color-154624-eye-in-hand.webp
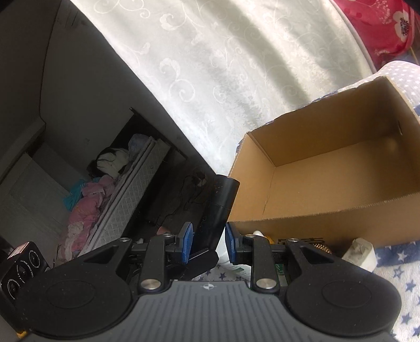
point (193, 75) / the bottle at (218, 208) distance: 20 in
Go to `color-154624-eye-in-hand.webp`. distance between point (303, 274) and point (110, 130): 113 in
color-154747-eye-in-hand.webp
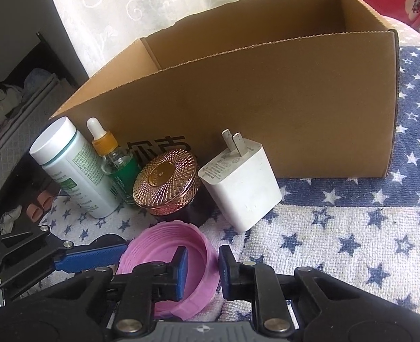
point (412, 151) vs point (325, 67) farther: point (412, 151)
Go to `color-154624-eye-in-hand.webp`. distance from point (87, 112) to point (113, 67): 36 in
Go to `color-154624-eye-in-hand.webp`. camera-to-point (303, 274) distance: 2 in
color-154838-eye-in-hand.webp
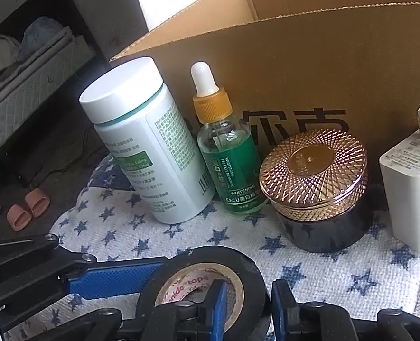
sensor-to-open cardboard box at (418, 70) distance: 5 in
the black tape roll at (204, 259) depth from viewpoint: 6 in
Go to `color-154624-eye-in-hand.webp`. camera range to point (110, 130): 97 in
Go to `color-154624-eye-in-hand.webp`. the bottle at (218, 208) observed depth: 6 in
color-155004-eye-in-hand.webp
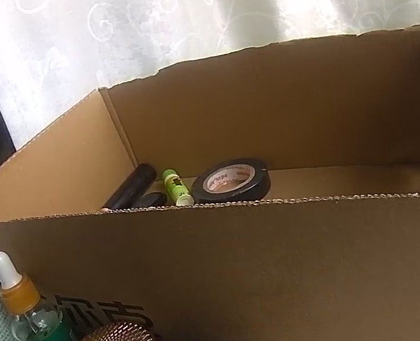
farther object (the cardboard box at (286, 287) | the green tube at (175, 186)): the green tube
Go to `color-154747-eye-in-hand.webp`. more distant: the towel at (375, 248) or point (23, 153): point (23, 153)
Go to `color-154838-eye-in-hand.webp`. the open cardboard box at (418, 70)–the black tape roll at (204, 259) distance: 5 in
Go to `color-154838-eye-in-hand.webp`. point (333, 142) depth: 7 in
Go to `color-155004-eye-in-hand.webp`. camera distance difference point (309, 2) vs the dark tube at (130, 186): 23 in
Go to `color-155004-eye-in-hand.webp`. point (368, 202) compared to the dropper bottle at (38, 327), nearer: point (368, 202)
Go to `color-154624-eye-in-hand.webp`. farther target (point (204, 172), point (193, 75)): point (204, 172)
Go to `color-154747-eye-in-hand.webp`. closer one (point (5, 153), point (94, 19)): point (94, 19)
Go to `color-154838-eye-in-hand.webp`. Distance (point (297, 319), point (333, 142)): 4 in
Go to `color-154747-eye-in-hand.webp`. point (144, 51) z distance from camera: 14 in
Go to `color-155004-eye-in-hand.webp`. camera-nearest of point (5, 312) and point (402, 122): point (5, 312)
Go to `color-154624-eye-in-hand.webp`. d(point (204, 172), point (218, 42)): 51 in
